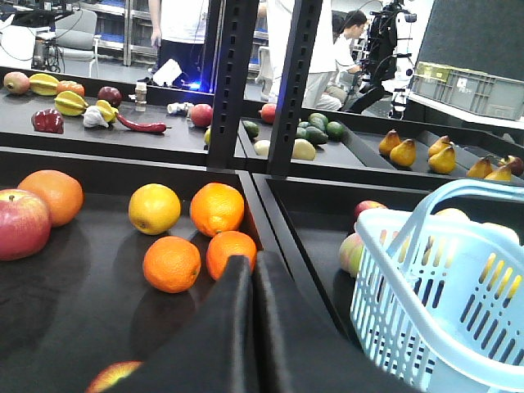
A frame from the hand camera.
**Find any basket. Give the pixel, then the depth in mm. Don't guess: give absent if it isn't shown.**
(426, 328), 326 millimeters

